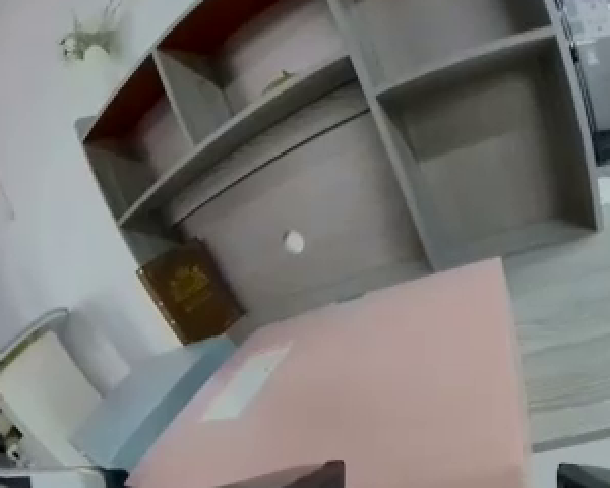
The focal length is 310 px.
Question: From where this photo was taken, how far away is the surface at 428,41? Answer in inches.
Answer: 17.9

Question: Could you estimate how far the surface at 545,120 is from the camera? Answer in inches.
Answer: 15.5

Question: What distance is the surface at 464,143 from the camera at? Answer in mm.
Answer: 473

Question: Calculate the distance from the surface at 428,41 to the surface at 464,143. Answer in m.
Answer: 0.180

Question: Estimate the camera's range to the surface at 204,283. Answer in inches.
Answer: 30.7

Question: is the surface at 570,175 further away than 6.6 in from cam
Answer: yes

